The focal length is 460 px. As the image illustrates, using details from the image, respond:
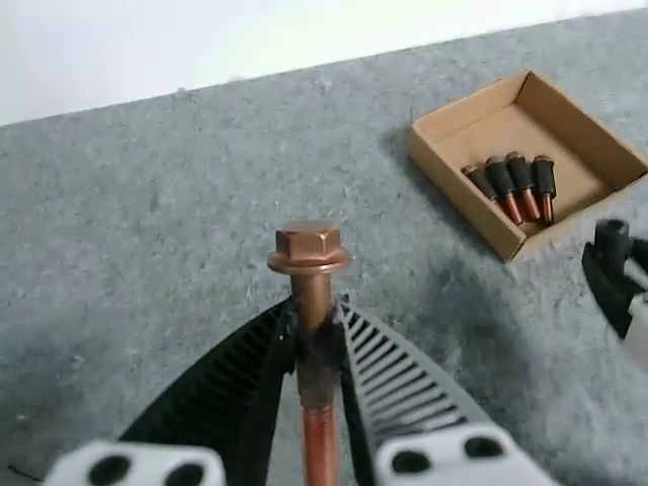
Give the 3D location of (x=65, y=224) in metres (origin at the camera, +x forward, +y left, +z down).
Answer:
(0.433, 0.244, -0.020)

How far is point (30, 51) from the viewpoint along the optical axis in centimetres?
44.4

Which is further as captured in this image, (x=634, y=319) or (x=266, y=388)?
(x=634, y=319)

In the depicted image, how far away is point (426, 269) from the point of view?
39.6 cm

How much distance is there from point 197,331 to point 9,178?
273 mm

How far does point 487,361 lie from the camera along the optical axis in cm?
35.3

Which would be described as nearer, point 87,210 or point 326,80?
point 87,210

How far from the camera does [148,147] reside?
48.1 cm

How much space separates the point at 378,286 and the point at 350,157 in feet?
0.485

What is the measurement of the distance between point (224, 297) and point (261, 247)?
0.185ft

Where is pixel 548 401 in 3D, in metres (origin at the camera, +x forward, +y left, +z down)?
(0.336, -0.165, 0.114)

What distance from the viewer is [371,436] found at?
3.09 inches

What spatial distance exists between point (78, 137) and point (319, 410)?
0.480m

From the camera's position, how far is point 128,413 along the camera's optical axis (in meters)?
0.341

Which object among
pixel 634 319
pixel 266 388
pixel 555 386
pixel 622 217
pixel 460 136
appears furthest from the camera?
pixel 460 136

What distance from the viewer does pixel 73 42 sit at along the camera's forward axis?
448mm

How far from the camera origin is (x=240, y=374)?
100 mm

